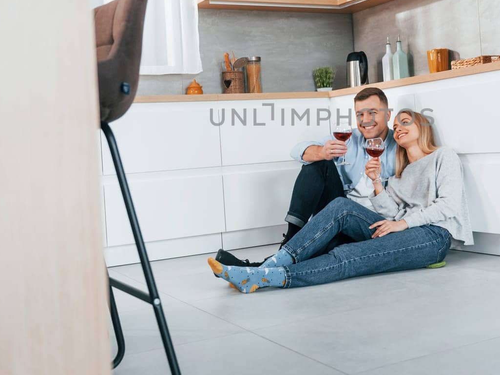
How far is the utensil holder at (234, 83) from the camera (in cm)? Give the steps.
Endpoints: (222, 82), (245, 82)
Actual size ≈ 14.8 cm
Size in pixels = 245 − 222 = 23 px
Focal length ≈ 670 px
Depth = focal length × actual size ÷ size in pixels = 670 × 14.8 ÷ 23 = 431.1 cm
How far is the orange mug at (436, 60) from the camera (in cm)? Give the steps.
Endpoints: (437, 48), (437, 72)
Actual size ≈ 13.9 cm
Size in pixels = 72 − 48 = 24 px
Depth = focal length × actual size ÷ size in pixels = 670 × 13.9 ÷ 24 = 388.0 cm
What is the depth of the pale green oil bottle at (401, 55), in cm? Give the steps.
Endpoints: (398, 36), (399, 79)
Actual size ≈ 26.8 cm
Size in pixels = √((399 − 398)² + (79 − 36)²) = 43 px
Depth = focal length × actual size ÷ size in pixels = 670 × 26.8 ÷ 43 = 417.6 cm
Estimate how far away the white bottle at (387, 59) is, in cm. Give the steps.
Endpoints: (387, 38), (389, 80)
Actual size ≈ 27.2 cm
Size in pixels = √((389 − 387)² + (80 − 38)²) = 42 px
Depth = focal length × actual size ÷ size in pixels = 670 × 27.2 ÷ 42 = 433.9 cm
